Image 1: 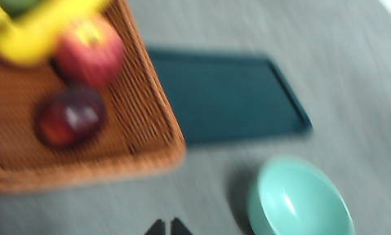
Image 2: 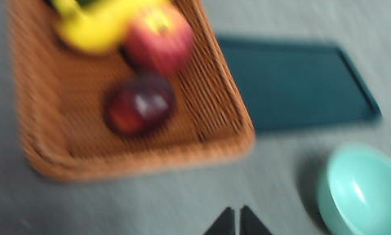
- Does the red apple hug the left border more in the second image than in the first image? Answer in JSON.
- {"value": "no"}
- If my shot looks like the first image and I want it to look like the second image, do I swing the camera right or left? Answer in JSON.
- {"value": "left"}
